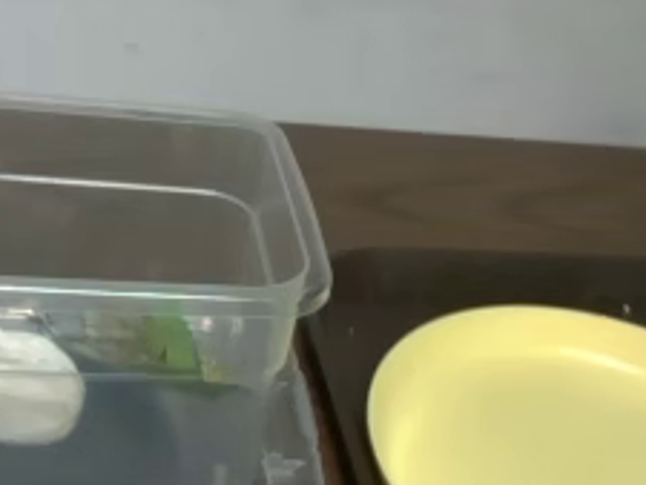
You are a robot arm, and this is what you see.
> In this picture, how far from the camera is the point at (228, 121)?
35.3 cm
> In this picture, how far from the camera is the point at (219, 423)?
28.1 cm
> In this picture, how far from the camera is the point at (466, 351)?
40.2 cm
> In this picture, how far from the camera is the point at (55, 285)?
24.1 cm
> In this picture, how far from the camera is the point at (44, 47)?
56.9 cm
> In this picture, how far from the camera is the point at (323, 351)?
40.2 cm
